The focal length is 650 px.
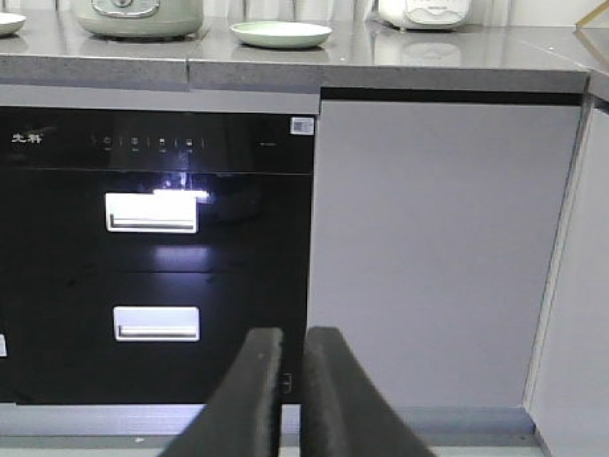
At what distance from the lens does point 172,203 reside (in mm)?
1215

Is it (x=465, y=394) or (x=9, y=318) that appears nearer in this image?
(x=9, y=318)

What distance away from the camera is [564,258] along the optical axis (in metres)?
1.230

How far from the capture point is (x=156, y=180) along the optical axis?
1.180 m

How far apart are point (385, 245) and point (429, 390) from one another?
1.184 feet

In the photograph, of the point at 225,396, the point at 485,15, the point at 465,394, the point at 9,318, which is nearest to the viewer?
the point at 225,396

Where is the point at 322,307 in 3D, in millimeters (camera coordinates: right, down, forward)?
(36, 158, 1321)

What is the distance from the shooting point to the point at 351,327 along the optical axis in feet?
4.379

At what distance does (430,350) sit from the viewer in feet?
4.460

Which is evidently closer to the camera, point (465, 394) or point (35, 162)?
point (35, 162)

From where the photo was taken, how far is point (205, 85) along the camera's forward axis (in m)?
1.105

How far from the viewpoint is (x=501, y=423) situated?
1.450 metres

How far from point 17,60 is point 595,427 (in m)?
1.121

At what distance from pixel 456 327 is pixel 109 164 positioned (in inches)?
29.12

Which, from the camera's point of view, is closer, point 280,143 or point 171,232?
point 280,143

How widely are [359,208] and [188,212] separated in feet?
1.040

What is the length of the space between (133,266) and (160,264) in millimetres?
54

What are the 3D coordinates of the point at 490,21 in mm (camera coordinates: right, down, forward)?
(472, -526, 1684)

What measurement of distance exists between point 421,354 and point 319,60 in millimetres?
636

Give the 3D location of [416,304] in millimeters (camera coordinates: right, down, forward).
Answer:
(221, 149, 1316)

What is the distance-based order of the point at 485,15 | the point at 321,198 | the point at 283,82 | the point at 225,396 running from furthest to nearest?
the point at 485,15 > the point at 321,198 > the point at 283,82 > the point at 225,396

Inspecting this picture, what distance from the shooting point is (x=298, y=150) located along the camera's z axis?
1.168m

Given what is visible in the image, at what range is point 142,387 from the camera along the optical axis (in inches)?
55.11
